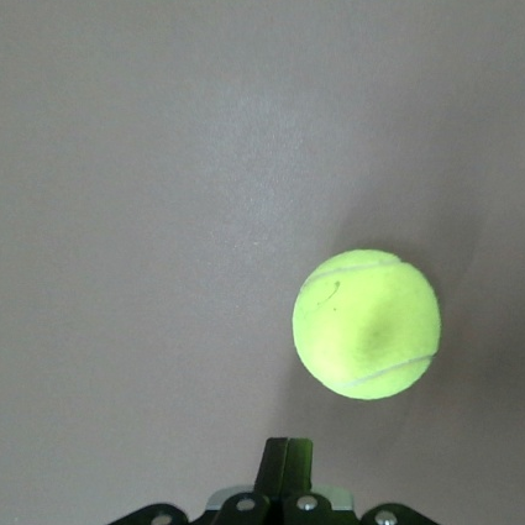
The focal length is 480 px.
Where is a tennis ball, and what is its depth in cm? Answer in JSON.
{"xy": [367, 313], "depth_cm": 20.4}
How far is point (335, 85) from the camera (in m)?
0.233
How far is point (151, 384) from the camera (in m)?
0.258
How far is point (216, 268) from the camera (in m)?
0.248
